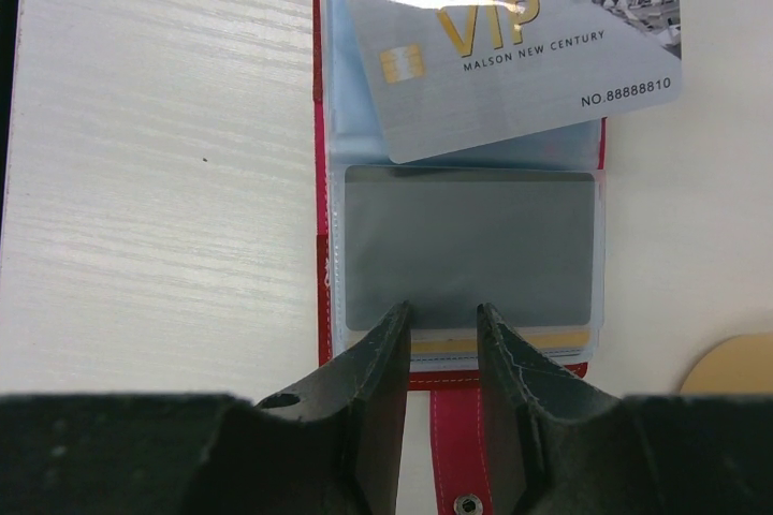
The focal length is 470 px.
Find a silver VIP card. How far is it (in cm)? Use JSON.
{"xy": [492, 70], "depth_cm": 13.4}
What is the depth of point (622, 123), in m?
0.18
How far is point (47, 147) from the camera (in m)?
0.14
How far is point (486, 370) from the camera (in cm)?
11.5
